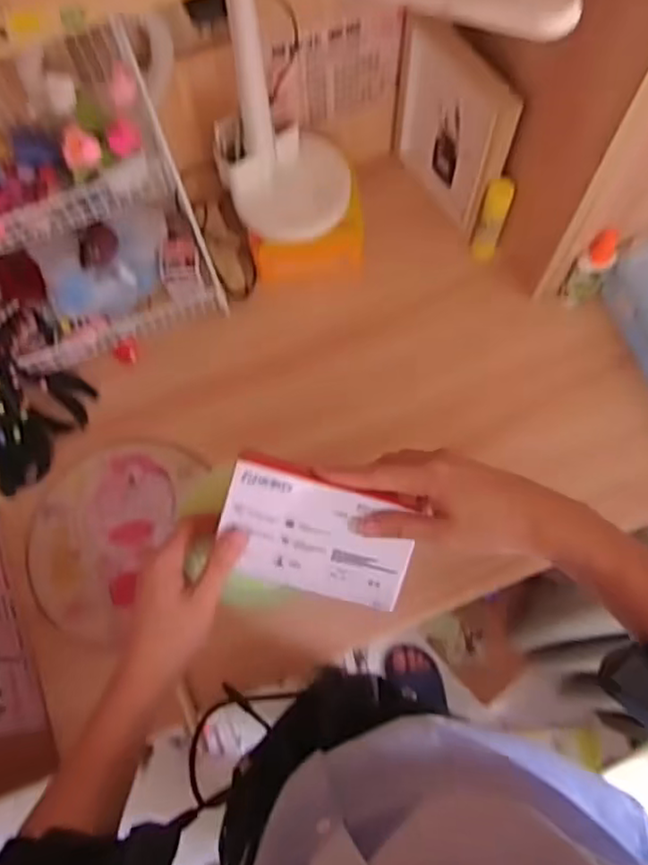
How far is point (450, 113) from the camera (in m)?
0.77
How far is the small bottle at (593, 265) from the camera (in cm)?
77.7
